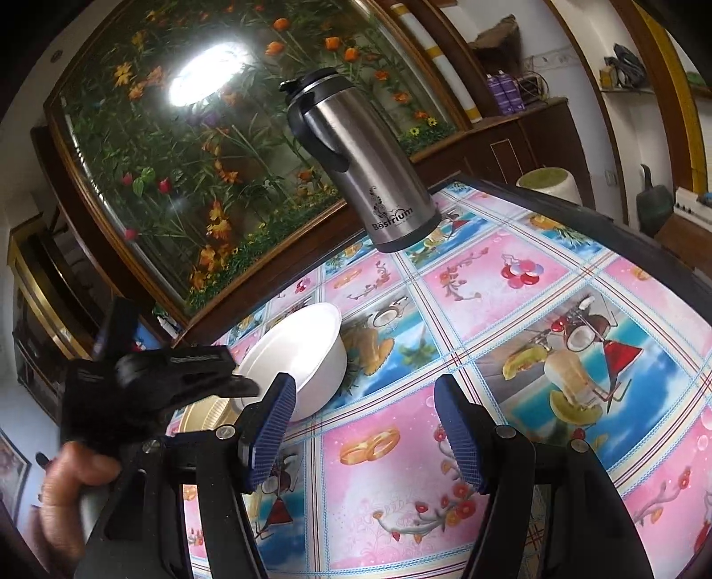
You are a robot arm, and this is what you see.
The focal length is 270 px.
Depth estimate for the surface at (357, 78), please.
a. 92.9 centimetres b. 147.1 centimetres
a. 92.9 centimetres
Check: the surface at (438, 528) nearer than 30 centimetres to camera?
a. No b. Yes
b. Yes
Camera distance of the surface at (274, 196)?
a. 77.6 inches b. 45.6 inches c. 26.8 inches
b. 45.6 inches
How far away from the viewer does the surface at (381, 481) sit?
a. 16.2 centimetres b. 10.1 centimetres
a. 16.2 centimetres
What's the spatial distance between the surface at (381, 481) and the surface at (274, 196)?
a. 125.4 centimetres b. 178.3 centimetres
a. 125.4 centimetres
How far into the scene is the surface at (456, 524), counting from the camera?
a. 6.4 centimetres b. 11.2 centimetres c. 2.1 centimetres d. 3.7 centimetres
b. 11.2 centimetres
